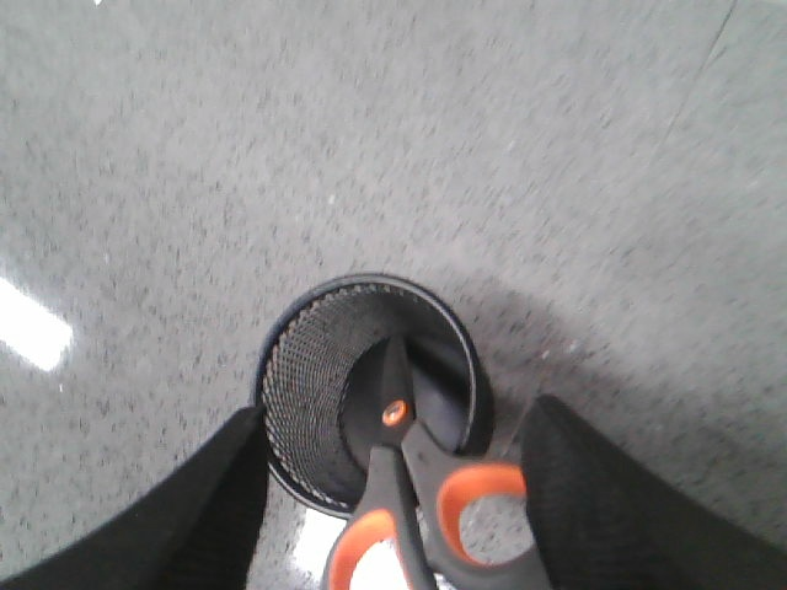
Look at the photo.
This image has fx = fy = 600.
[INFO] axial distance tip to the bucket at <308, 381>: 14cm.
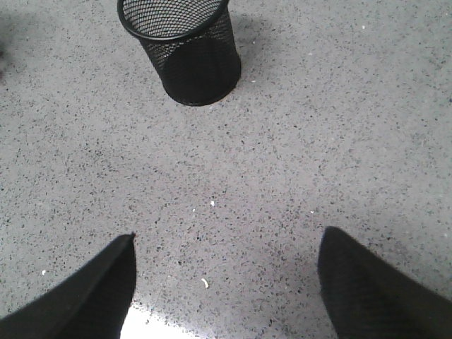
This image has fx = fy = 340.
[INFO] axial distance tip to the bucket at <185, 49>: 18cm.
